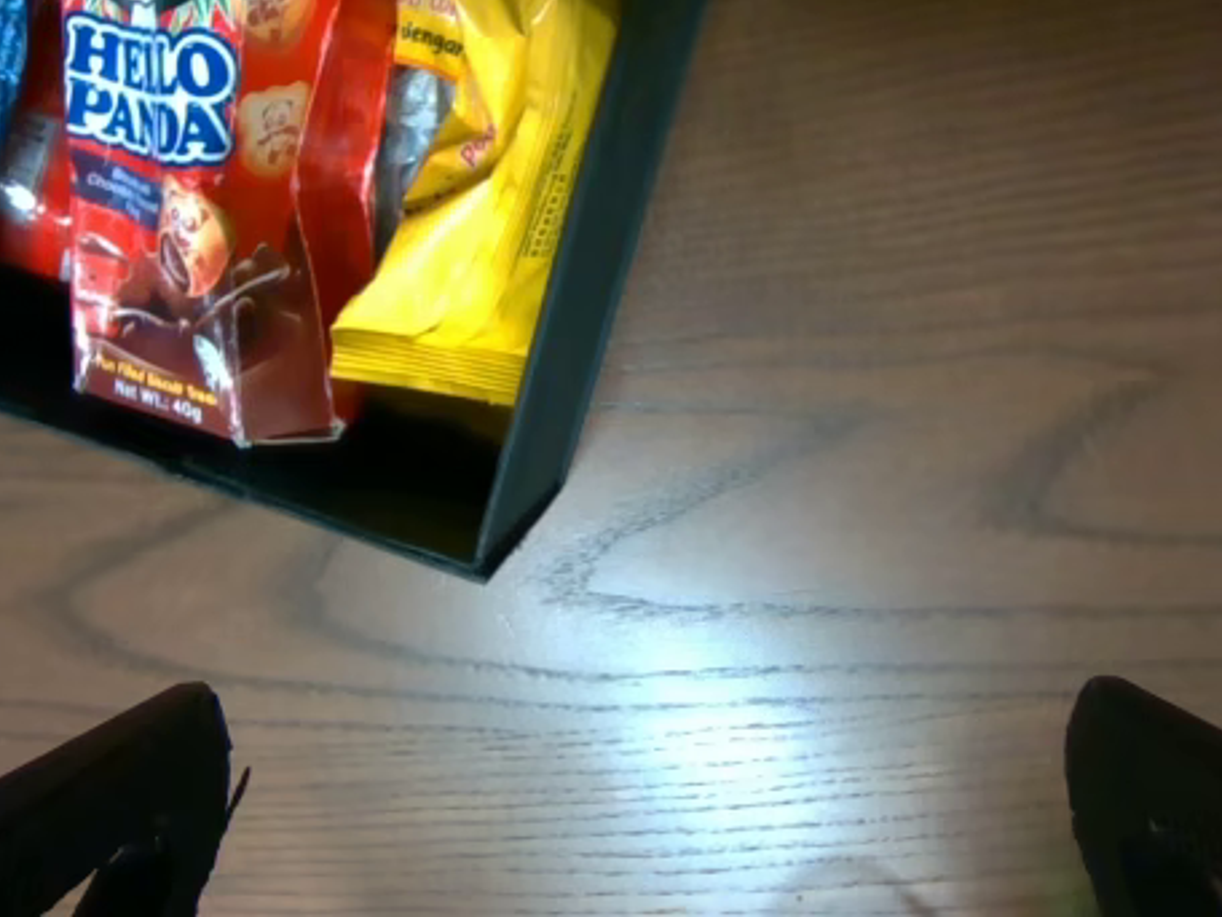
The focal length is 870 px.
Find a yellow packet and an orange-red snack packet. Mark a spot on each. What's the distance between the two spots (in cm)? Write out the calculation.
Yellow packet: pixel (510, 14), depth ≈ 18.1 cm
Orange-red snack packet: pixel (229, 44), depth ≈ 17.7 cm
Offset in the image plane ≈ 5.8 cm
Depth offset = 18.1 - 17.7 = 0.4 cm
Total distance = sqrt(offset in the image plane^2 + depth offset^2) = sqrt(5.8^2 + 0.4^2) = 5.8 cm
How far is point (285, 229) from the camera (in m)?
0.191
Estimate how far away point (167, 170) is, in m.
0.184
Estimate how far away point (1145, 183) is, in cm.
23.7
